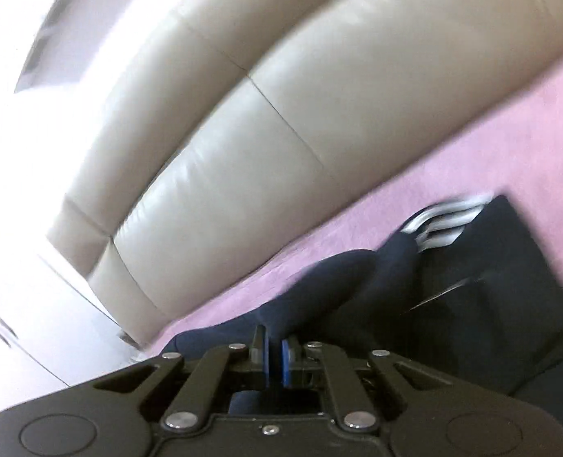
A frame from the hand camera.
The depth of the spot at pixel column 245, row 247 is 704 millimeters.
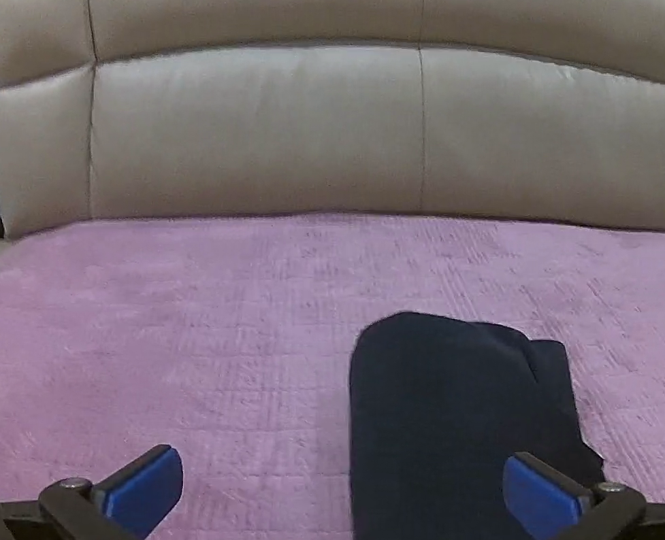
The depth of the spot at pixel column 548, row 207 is 987 millimeters.
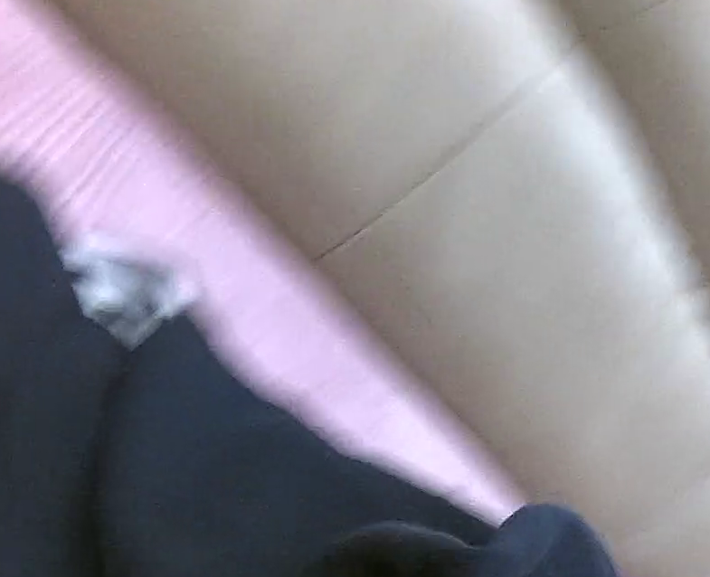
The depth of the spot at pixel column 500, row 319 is 675 millimeters.
